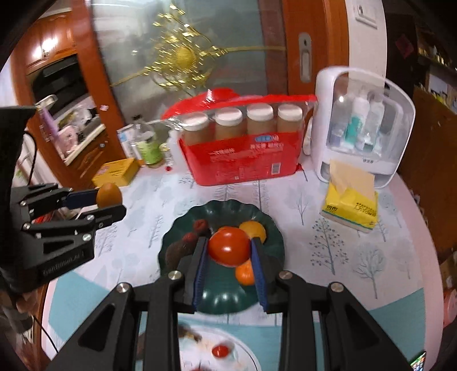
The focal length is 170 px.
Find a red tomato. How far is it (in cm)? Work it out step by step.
Location: (229, 247)
Opposite edges: (229, 226), (229, 266)
Size in the image = 266 − 226 = 40 px
Real size ≈ 2.7 cm
Depth = focal length × real size / size in the image = 170 × 2.7 / 40 = 11.5 cm
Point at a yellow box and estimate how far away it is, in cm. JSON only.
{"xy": [119, 171], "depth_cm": 50.8}
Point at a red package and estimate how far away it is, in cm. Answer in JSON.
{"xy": [246, 157], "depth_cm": 38.3}
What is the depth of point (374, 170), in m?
0.308
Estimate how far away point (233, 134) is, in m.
0.339
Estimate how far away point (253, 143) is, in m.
0.356
